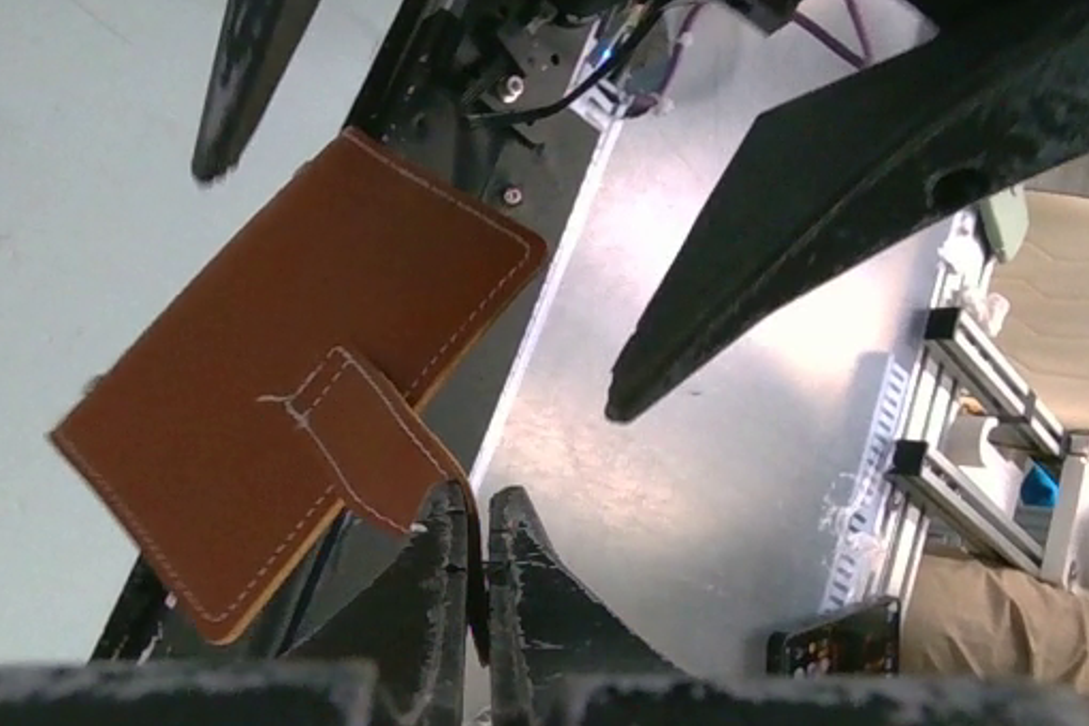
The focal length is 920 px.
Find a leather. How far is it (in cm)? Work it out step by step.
Position in the image: (244, 428)
Opposite edges: (150, 561), (498, 213)
Size in pixels = sqrt((498 - 150)^2 + (561 - 213)^2) = 492 px
Real size ≈ 10.3 cm
Distance from the camera = focal length * real size / size in pixels = 920 * 10.3 / 492 = 19.3 cm
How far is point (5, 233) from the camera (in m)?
0.344
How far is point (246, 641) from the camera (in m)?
0.403
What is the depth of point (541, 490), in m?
0.508
